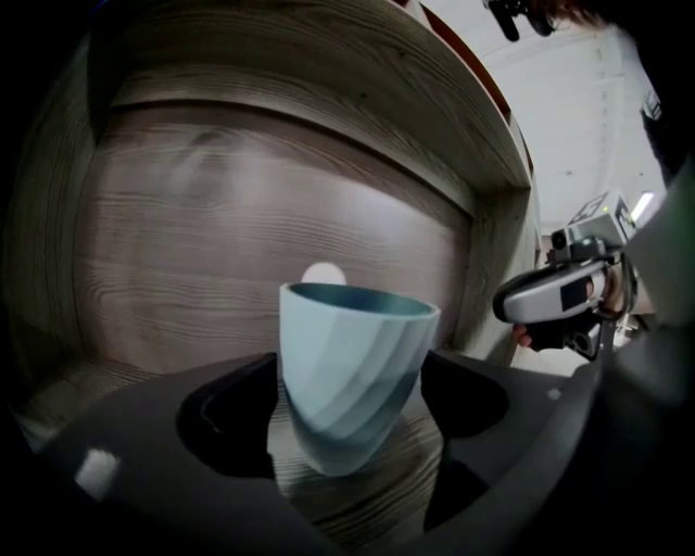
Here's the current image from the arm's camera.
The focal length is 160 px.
Locate a wooden shelf board and estimate the distance from the camera (cm). (217, 272), 11.8 centimeters
What's the distance between the surface at (314, 210) and the surface at (240, 167) in cm? 8.0 centimeters.
Guess how far the surface at (241, 306) is from the lens. Measure in cm. 13.1 centimeters.
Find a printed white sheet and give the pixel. I'd need a view that shows the printed white sheet, and this one doesn't.
